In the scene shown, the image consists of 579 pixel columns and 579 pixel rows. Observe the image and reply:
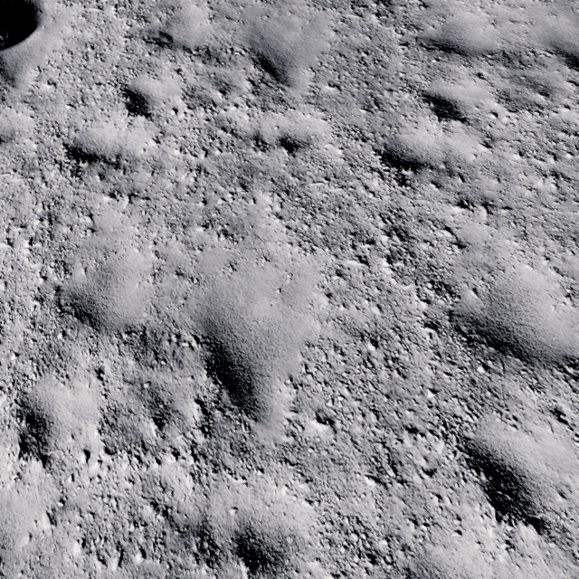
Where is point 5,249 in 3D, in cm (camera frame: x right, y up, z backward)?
(-337, 48, -344)

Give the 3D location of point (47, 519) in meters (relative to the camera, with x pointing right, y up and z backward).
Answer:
(-2.09, -1.99, -2.50)

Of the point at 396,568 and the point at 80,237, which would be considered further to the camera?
the point at 80,237

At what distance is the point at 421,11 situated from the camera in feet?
14.5

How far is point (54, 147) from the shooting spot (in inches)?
155

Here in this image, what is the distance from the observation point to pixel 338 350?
2762mm

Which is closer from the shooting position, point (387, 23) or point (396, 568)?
point (396, 568)

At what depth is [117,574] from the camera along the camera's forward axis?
2.31m

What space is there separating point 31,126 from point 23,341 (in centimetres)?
315

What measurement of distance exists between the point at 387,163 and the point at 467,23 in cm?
284

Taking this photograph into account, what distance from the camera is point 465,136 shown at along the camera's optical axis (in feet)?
11.6

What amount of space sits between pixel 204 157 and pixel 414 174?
2.62 m

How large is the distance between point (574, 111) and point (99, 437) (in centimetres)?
634

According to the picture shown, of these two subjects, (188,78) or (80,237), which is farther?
(188,78)

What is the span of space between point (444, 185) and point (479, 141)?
2.66 feet

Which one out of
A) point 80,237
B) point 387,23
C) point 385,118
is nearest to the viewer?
point 80,237

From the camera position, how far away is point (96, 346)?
116 inches

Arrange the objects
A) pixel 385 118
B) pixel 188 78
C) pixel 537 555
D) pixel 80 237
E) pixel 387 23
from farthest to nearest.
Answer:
pixel 387 23, pixel 188 78, pixel 385 118, pixel 80 237, pixel 537 555

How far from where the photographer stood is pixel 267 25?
4383mm

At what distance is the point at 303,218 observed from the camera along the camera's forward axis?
130 inches

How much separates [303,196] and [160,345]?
226cm

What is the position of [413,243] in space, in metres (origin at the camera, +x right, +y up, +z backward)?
(1.33, 0.49, -3.10)

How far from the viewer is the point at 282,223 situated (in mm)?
3309
